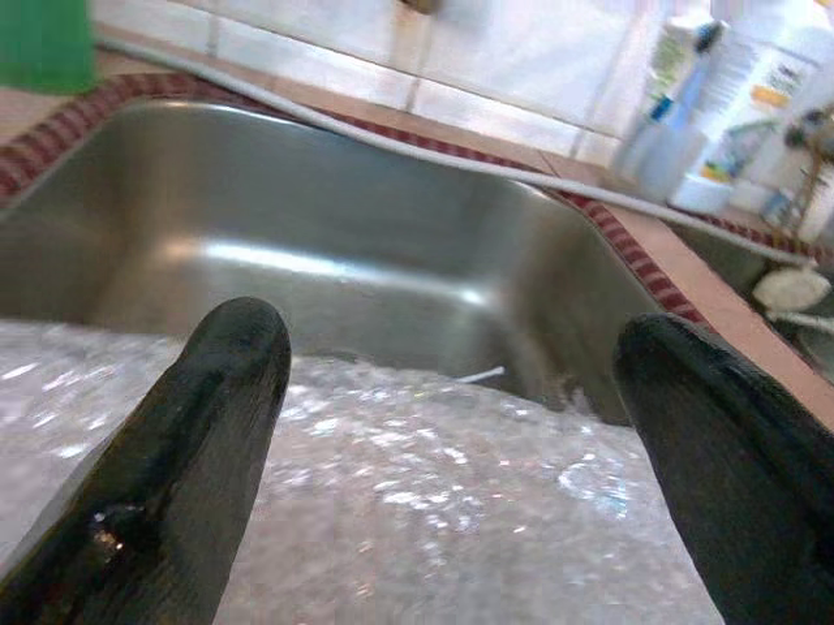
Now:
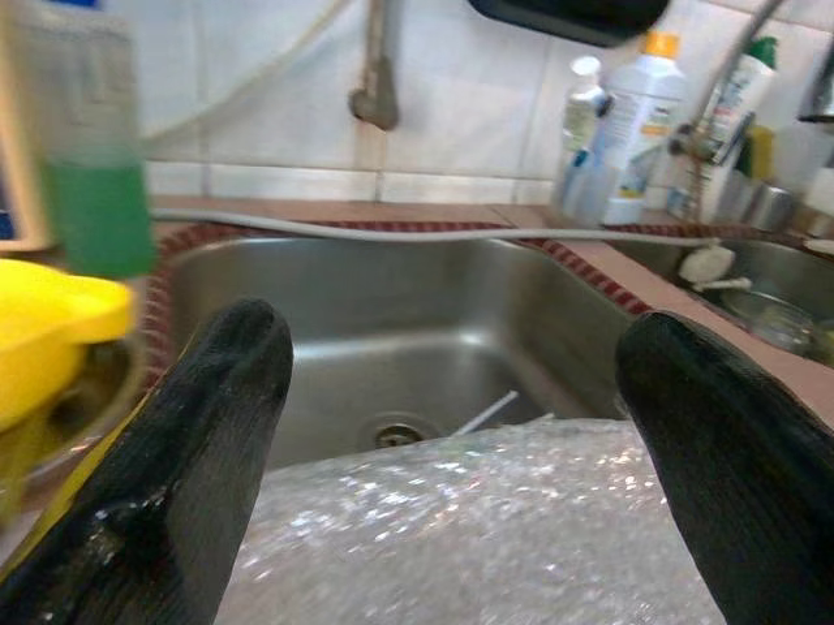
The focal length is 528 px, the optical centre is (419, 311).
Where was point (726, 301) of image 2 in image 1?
[802, 340]
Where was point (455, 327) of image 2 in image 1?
[458, 279]
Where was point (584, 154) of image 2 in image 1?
[667, 103]
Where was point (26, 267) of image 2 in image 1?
out of view
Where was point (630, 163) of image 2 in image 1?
[726, 134]
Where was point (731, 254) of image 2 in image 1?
[827, 285]
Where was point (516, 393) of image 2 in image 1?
[503, 370]
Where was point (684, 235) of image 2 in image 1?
[772, 244]
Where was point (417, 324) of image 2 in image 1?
[416, 264]
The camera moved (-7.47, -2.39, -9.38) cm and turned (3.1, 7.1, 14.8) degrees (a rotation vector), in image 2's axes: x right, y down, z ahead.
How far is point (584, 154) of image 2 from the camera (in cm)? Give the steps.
In image 1: (667, 103)
Lens distortion: small
Corrected for the turn = (667, 103) rotated by (-3.1, -7.1, -14.8) degrees = (535, 99)
Shift in y = 99 - 154 = -55 px
Pixels from centre = 99 - 311 = -212 px
Depth = (focal length * move down - pixels from centre * move ahead) / shift = (528 * (-2.39) - (-212) * (-9.38)) / (-55) = (-1261.92 - 1988.56) / (-55) = -3250.48 / (-55) = 59.1 cm
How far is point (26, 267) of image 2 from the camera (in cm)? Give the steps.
In image 1: out of view, so can't triangulate
Estimated depth ~ 27.2 cm
